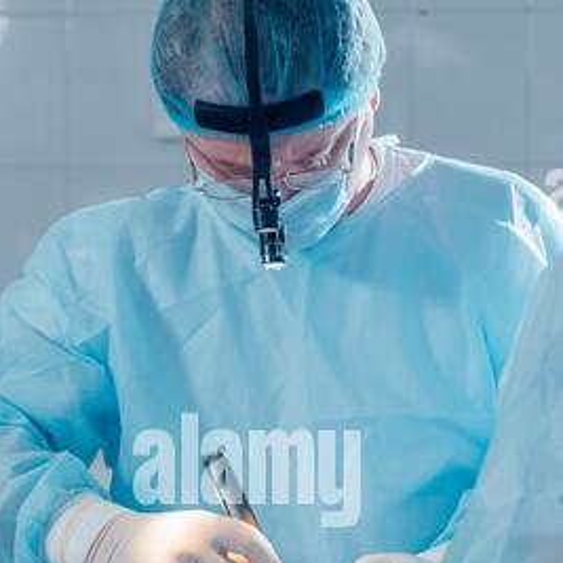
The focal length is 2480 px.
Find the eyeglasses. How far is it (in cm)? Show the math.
Position in the image: (285, 180)
Edge pixels: (195, 186), (353, 169)
Apparent size = √((353 − 195)² + (186 − 169)²) = 159 px
True size ≈ 13.3 cm
Depth = focal length × true size ÷ apparent size = 2480 × 13.3 ÷ 159 = 207.4 cm
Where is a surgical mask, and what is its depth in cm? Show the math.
Position in the image: (306, 201)
Edge pixels: (233, 224), (372, 167)
Apparent size = √((372 − 233)² + (224 − 167)²) = 150 px
True size ≈ 12.6 cm
Depth = focal length × true size ÷ apparent size = 2480 × 12.6 ÷ 150 = 208.3 cm
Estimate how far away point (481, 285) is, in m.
2.120
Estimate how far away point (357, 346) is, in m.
2.121
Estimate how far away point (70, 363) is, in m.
2.182
